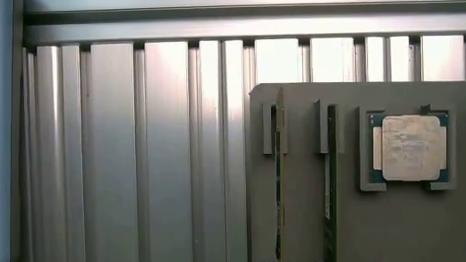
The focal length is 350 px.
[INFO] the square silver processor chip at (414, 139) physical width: 4.8 cm
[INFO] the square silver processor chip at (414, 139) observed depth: 23.1 cm
